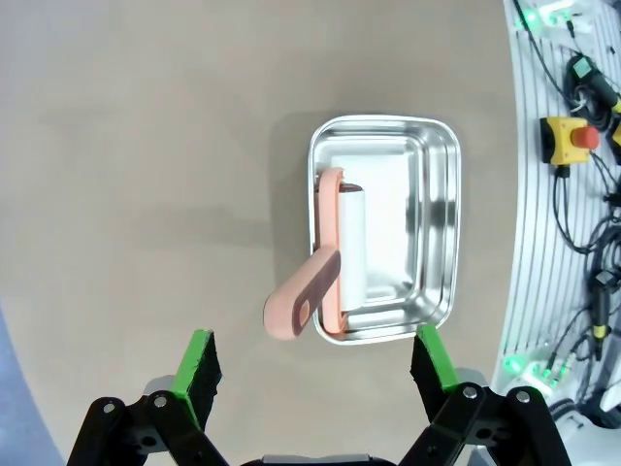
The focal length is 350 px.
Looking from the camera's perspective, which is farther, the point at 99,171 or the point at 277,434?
the point at 277,434

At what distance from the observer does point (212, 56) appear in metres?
0.277

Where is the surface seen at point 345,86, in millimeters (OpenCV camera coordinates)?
(33, -137, 299)

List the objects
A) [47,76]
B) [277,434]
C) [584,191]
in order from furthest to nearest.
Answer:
[584,191] → [277,434] → [47,76]

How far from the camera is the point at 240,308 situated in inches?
12.85

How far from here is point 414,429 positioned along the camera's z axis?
15.54 inches

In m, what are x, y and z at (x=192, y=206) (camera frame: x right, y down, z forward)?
(-0.104, -0.028, 0.301)

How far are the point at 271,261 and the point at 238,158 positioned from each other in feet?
0.321

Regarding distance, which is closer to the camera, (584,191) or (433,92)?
(433,92)

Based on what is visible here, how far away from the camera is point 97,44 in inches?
10.06

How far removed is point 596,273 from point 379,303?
58.4 centimetres

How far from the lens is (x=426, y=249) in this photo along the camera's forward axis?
1.087ft

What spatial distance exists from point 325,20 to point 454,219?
0.215m

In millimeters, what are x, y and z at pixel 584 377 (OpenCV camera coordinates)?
(673, 340, 624)

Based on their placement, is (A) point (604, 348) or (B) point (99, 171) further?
(A) point (604, 348)

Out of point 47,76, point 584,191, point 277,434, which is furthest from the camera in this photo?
point 584,191

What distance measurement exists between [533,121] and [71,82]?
0.651 metres

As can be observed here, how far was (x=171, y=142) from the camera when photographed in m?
0.287

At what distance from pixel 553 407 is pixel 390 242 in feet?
1.596

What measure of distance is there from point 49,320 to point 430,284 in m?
0.401

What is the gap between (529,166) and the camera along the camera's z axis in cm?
50.4

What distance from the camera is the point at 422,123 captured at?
0.863 feet

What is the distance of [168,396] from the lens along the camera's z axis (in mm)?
97
